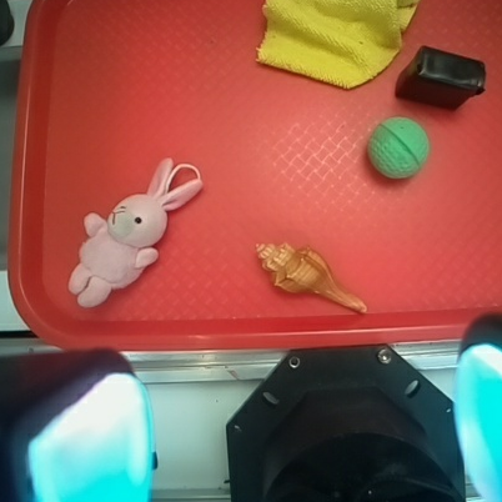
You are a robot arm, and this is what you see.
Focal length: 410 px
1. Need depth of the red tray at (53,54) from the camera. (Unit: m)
Around 0.302 metres.
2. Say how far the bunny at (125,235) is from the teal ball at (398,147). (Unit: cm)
Close to 18.7 centimetres.
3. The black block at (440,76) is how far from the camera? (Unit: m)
It's 0.277 metres away.
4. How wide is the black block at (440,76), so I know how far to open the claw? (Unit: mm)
39 millimetres wide.
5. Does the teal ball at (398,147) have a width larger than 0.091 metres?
Nope
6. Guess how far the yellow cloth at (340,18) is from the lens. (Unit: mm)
Roughly 305 millimetres.
